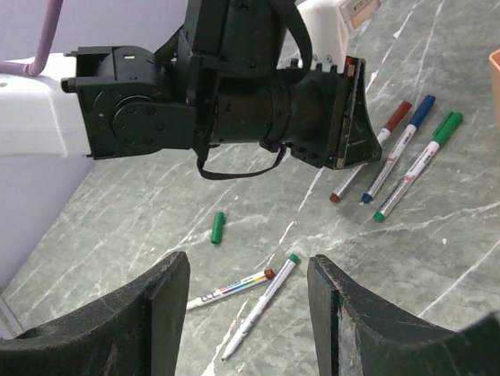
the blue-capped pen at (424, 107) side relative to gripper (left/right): right
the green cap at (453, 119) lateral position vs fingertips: 19.9 centimetres right
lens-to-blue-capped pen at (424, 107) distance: 42.1 centimetres
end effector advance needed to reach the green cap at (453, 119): 24.8 centimetres
